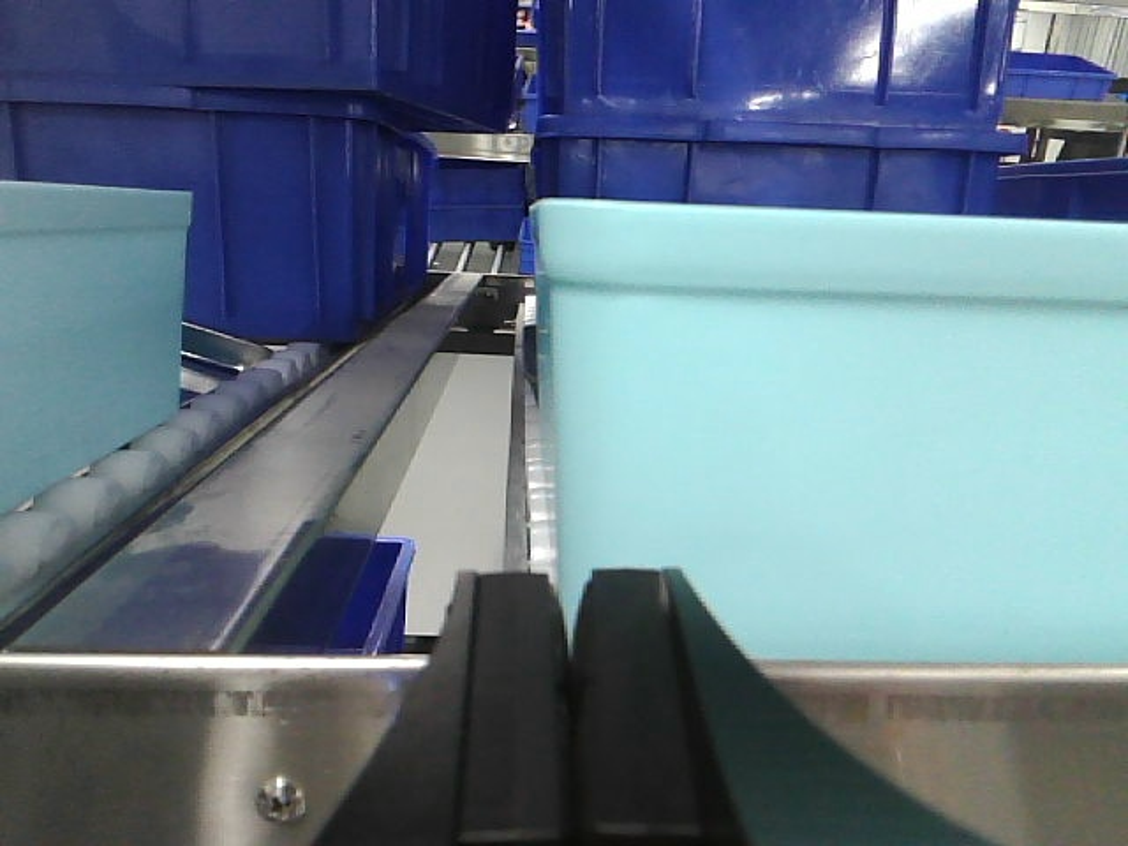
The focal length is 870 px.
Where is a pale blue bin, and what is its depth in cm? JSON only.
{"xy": [92, 256], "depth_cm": 35.7}
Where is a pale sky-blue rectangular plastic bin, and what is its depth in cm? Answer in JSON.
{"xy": [848, 415], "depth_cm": 21.4}
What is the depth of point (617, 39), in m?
0.669
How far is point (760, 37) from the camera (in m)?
0.665
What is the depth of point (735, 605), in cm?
18.3
